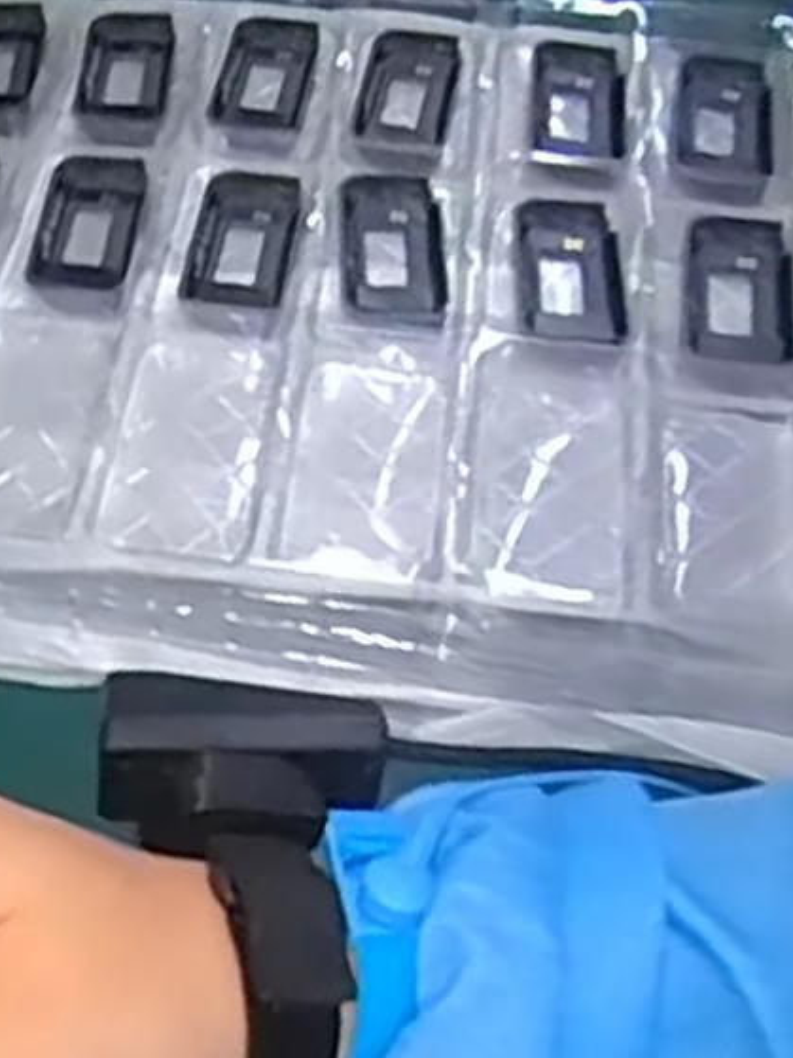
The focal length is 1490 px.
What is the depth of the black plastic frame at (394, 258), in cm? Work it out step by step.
Edges: (394, 178), (394, 320)
Actual size ≈ 5.3 cm
Size in the image = 320 - 178 = 142 px
Depth = focal length · actual size / size in the image = 1490 · 5.3 / 142 = 55.6 cm
